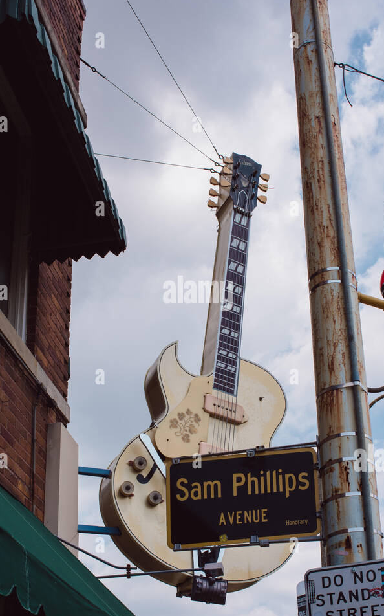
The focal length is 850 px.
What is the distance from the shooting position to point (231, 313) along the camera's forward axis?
11.7 meters

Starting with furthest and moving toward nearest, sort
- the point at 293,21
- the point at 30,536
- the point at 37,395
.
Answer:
the point at 37,395, the point at 293,21, the point at 30,536

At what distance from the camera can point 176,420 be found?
9.82 metres

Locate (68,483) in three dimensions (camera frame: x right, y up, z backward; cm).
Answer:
(-103, -146, -707)

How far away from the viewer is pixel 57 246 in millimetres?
7206

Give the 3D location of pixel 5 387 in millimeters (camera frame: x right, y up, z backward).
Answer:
(-1303, -558, -5941)

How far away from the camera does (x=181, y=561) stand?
28.9 feet

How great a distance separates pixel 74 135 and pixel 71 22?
10.1 ft

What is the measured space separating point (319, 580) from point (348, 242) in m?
1.90

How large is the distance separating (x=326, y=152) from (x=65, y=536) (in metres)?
3.79

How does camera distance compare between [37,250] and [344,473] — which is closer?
[344,473]

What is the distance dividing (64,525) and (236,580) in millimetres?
2965

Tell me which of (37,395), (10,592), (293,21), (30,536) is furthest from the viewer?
(37,395)

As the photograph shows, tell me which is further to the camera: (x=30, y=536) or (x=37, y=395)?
(x=37, y=395)

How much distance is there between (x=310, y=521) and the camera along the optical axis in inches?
197

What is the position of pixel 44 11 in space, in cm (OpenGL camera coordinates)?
(-131, 264, -766)

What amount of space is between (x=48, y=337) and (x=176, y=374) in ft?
10.6

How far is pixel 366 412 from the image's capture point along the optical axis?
4.41m

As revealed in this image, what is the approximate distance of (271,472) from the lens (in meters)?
5.12

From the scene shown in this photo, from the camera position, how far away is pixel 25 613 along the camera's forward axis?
580cm

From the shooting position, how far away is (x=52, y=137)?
267 inches

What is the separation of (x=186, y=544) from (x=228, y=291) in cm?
678

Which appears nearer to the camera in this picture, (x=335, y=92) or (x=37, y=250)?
(x=335, y=92)
